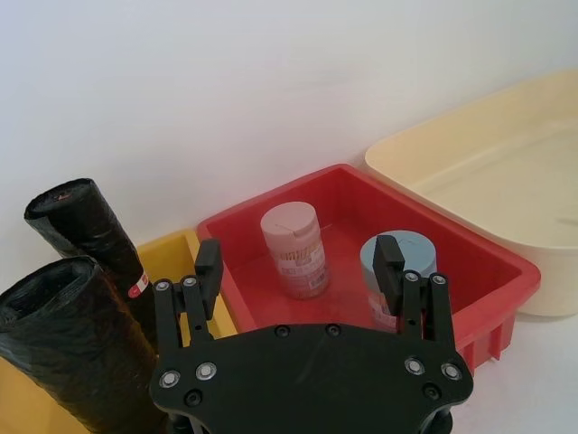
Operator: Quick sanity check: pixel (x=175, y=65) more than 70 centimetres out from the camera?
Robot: no
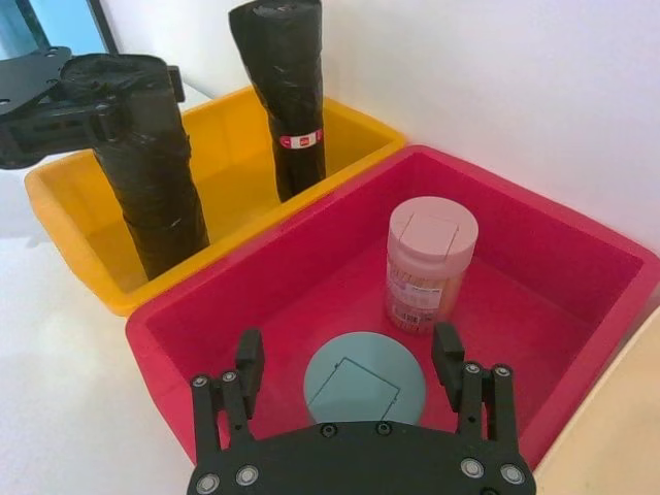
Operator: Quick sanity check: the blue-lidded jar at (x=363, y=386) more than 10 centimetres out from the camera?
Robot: yes
